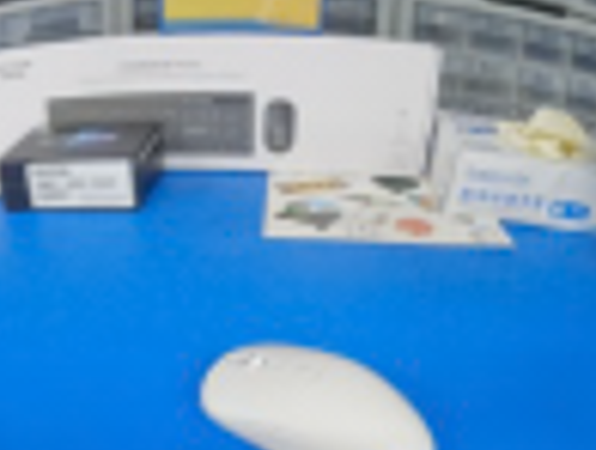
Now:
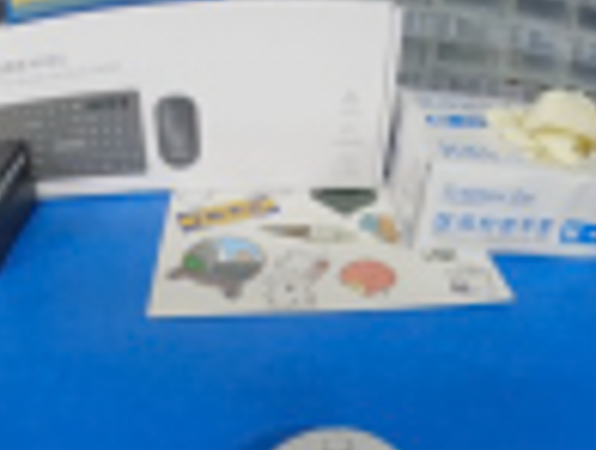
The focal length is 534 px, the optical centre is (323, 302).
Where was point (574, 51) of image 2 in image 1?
[567, 87]
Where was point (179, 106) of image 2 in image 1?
[282, 109]
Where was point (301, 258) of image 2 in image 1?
[368, 212]
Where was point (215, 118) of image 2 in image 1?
[308, 119]
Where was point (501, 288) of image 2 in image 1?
[507, 241]
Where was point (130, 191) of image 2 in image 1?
[237, 168]
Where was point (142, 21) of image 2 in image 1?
[263, 45]
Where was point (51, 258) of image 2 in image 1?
[182, 204]
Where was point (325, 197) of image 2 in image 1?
[381, 182]
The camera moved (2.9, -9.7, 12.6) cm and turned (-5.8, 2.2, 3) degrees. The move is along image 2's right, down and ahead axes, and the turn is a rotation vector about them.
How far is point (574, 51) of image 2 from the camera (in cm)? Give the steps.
In image 1: (567, 87)
Lens distortion: too large to triangulate
Estimated depth ~ 38.4 cm
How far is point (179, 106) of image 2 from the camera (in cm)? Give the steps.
In image 1: (282, 109)
Lens distortion: too large to triangulate
Estimated depth ~ 32.9 cm
